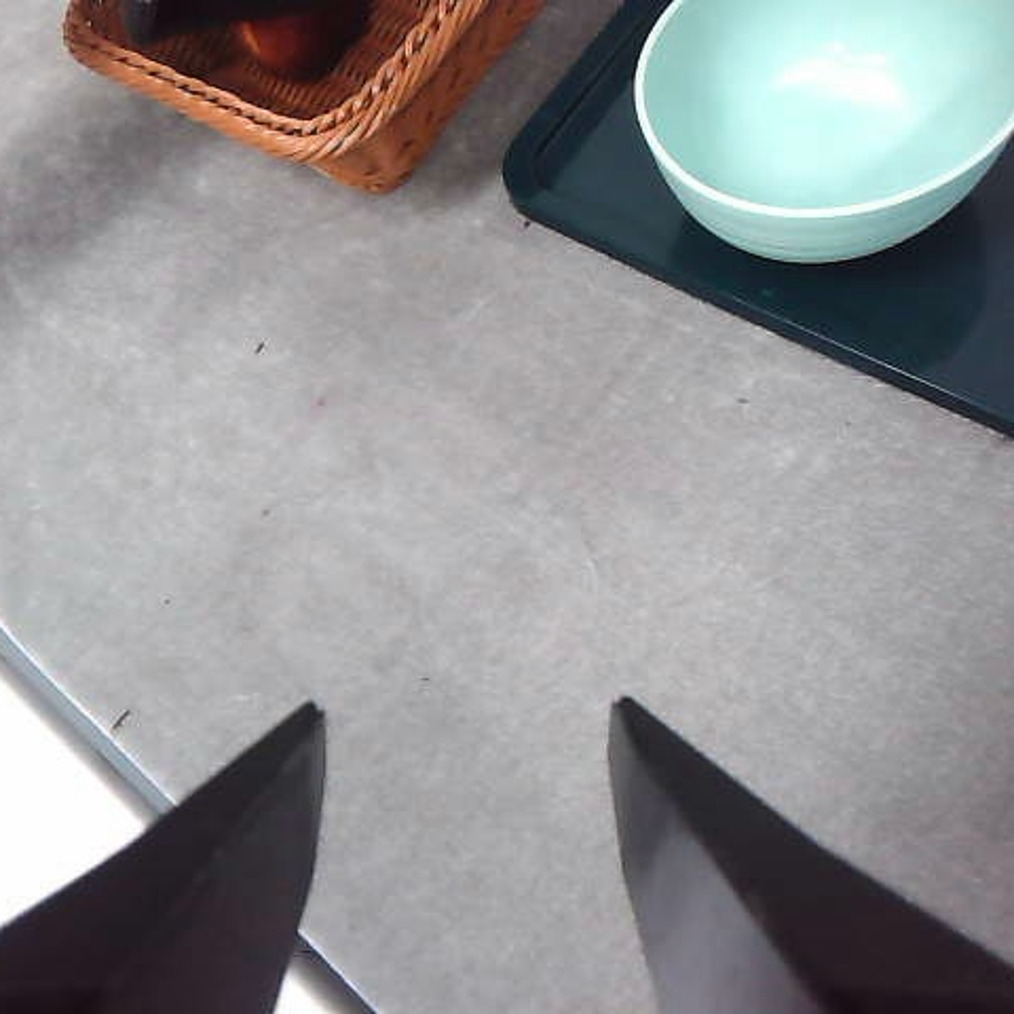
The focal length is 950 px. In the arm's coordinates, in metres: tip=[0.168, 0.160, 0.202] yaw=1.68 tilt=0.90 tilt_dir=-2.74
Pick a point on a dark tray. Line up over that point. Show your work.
Dark tray: pixel (987, 315)
Where the gripper would land: (673, 882)
Offset right in the picture ≈ 0.117 m
Offset up in the picture ≈ 0.168 m
Picture right, in the arm's axes = (cos(yaw), sin(yaw)) = (cos(1.68), sin(1.68)) = (-0.109, 0.994)
Picture up, in the arm's axes = (-sin(yaw), cos(yaw)) = (-0.994, -0.109)
Move = offset right × picture right + offset up × picture up = 0.117 × (-0.109, 0.994) + 0.168 × (-0.994, -0.109) = (-0.180, 0.098) m
Goal = tip + move = (0.168, 0.160) + (-0.180, 0.098) = (-0.012, 0.258) m
Distance to move = √((-0.180)² + 0.098²) = 0.205 m
Lined up to begin with (within 0.02 m)? 0.205 ≥ 0.02, so no
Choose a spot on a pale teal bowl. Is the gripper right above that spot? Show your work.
Pale teal bowl: pixel (818, 127)
Where the gripper would land: (673, 882)
Offset right in the picture ≈ 0.078 m
Offset up in the picture ≈ 0.257 m
Picture right, in the arm's axes = (cos(yaw), sin(yaw)) = (cos(1.68), sin(1.68)) = (-0.109, 0.994)
Picture up, in the arm's axes = (-sin(yaw), cos(yaw)) = (-0.994, -0.109)
Move = offset right × picture right + offset up × picture up = 0.078 × (-0.109, 0.994) + 0.257 × (-0.994, -0.109) = (-0.264, 0.050) m
Goal = tip + move = (0.168, 0.160) + (-0.264, 0.050) = (-0.096, 0.210) m
Distance to move = √((-0.264)² + 0.050²) = 0.269 m
Lined up (within 0.02 m)? 0.269 ≥ 0.02, so no
